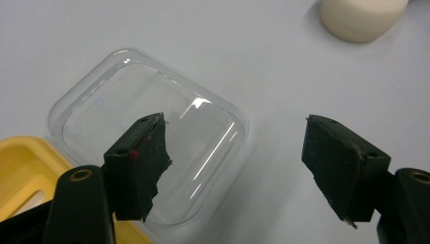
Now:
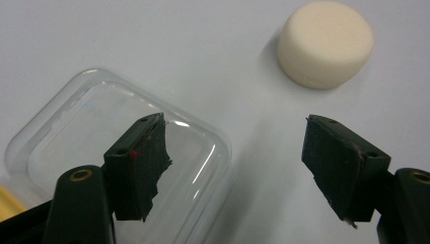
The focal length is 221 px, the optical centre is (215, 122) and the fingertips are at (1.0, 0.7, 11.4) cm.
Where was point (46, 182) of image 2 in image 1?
[79, 147]
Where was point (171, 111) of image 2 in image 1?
[194, 92]
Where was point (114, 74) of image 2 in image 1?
[144, 54]
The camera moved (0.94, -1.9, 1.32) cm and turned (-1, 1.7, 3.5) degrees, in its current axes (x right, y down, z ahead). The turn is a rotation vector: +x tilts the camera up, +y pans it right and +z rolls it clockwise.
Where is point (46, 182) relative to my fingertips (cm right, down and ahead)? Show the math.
Same point in image 1: (79, 147)
Lens distortion: small
Without the rotation = (79, 147) rotated by (1, -1.7, -3.5) degrees = (72, 152)
Disparity in y = 152 - 182 = -30 px
Pixels from centre = 152 - 122 = 30 px
Depth = (focal length * move down - pixels from centre * move ahead) / disparity = (221 * (-1.9) - 30 * 1.32) / (-30) = (-419.9 - 39.6) / (-30) = -459.5 / (-30) = 15.3 cm
Right of the camera ≈ -11.9 cm
Down from the camera ≈ 4.2 cm
From the fingertips = (right, down, depth) - fingertips = (-11.9, 4.2, 15.3) - (1.0, 0.7, 11.4) = (-12.9, 3.5, 3.9) cm
Would closing now pinch that exact spot? no
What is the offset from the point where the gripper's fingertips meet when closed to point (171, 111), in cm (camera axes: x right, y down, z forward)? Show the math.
Same point in image 1: (194, 92)
Lens distortion: small
Without the rotation = (194, 92) rotated by (1, -1.7, -3.5) degrees = (185, 90)
Disparity in y = 90 - 111 = -21 px
Pixels from centre = 90 - 122 = -32 px
Depth = (focal length * move down - pixels from centre * move ahead) / disparity = (221 * (-1.9) - (-32) * 1.32) / (-21) = (-419.9 - (-42.24)) / (-21) = -377.66 / (-21) = 18.0 cm
Right of the camera = (x - centre x) * depth / focal length = (171 - 215) * 18.0 / 221 = -3.6 cm
Down from the camera = (y - centre y) * depth / focal length = (111 - 122) * 18.0 / 221 = -0.9 cm
From the fingertips = (right, down, depth) - fingertips = (-3.6, -0.9, 18.0) - (1.0, 0.7, 11.4) = (-4.6, -1.6, 6.6) cm
Would closing now pinch that exact spot? no
